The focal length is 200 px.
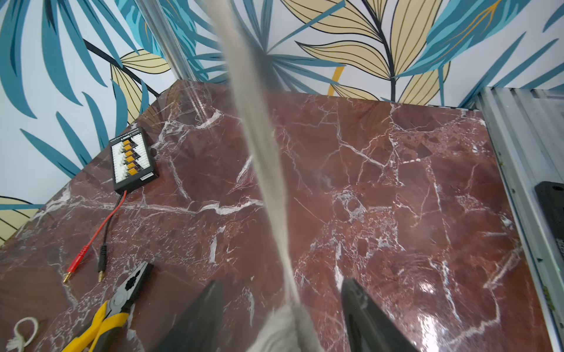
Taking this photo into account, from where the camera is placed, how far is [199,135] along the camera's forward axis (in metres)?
0.41

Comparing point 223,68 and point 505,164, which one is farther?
point 223,68

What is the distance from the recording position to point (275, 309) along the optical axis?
227mm

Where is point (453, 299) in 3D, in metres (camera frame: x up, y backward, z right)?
(-0.127, -0.214, 0.187)

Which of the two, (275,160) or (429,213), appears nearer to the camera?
(429,213)

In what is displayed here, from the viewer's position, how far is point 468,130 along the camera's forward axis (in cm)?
34.2

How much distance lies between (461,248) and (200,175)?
38.9 cm

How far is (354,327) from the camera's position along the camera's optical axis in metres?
0.08

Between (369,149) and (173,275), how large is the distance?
1.146 ft

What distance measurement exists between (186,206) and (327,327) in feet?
0.83

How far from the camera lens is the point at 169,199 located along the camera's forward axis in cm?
33.0

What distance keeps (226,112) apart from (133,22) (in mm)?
296

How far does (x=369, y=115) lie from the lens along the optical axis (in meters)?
0.39

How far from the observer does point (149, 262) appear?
0.27 meters

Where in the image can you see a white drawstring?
(259,146)

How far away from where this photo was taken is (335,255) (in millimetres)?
252

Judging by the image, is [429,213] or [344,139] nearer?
[429,213]

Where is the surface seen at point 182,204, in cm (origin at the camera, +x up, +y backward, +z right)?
(-4.5, -32.2, -16.2)
